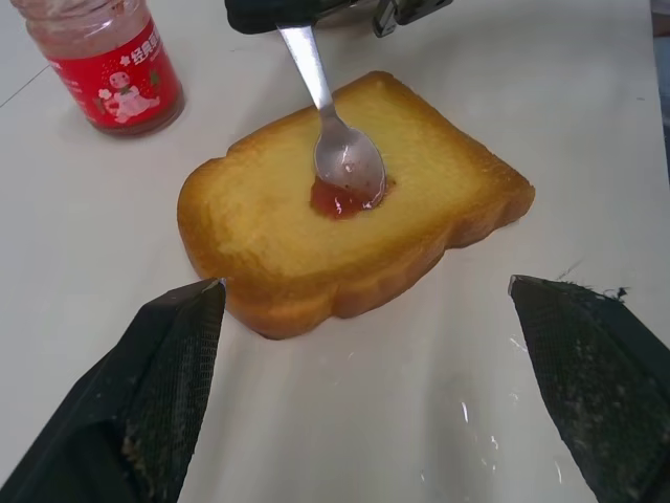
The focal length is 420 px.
Query: Compared with the point at column 47, row 53, is the silver spoon at column 350, row 161 closer to the camera?
Result: Yes.
Query: What depth would a depth sensor at the camera report for the point at column 597, row 233? [mm]
Result: Roughly 182 mm.
Query: Compute the norm of the vector from the point at column 292, row 340 to the silver spoon at column 350, row 161. [mm]
Result: Roughly 75 mm.
Query: What is the true 3D distance from the point at column 597, row 233 to the point at column 601, row 235? [mm]
Result: Roughly 2 mm.
Query: From the camera's point of view, how much farther is the point at column 601, row 235 than the point at column 628, row 418? [mm]
Result: Roughly 119 mm.
Query: what is distance of the point at column 467, row 177 to the camera
[mm]
Result: Roughly 175 mm.
Query: Which is closer to the camera if you compare the point at column 292, row 340 and the point at column 554, row 79?
Result: The point at column 292, row 340.
Query: What's the length of the vector from the point at column 628, row 418 to the point at column 47, row 53? [mm]
Result: Roughly 259 mm.
